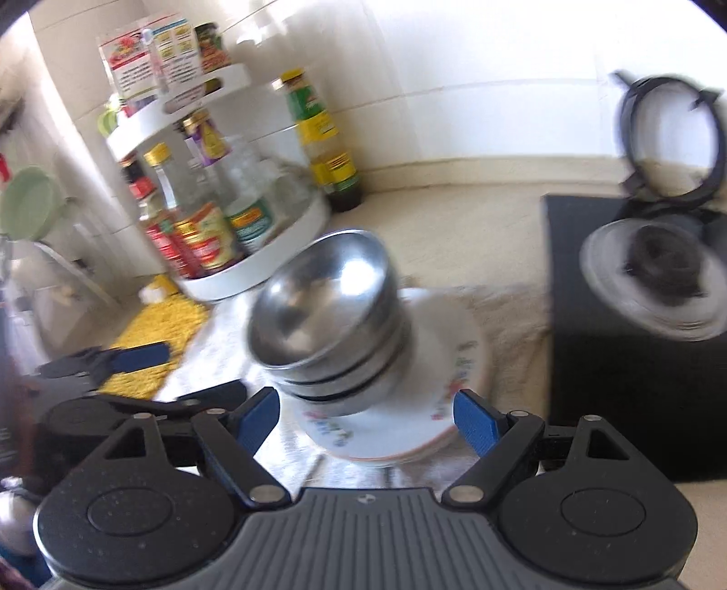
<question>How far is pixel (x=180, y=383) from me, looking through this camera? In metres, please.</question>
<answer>0.381</answer>
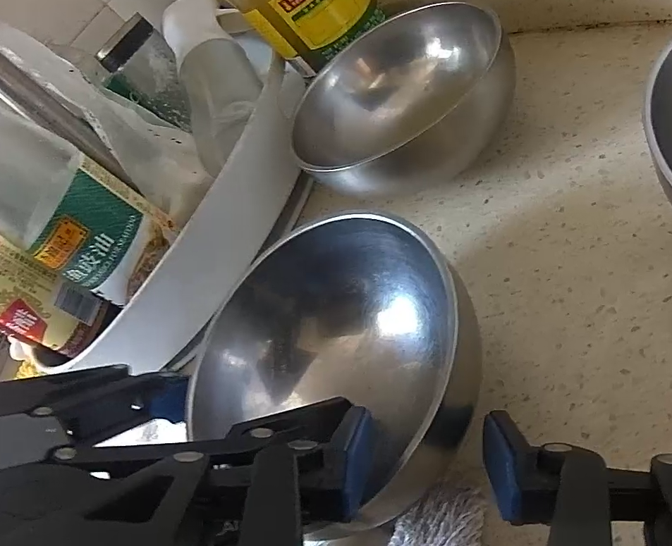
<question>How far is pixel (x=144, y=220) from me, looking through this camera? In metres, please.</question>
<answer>0.271</answer>
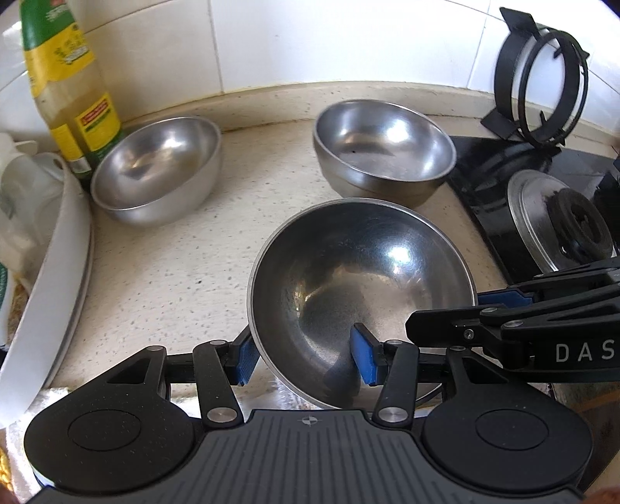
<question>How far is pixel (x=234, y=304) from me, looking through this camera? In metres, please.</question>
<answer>0.190</answer>
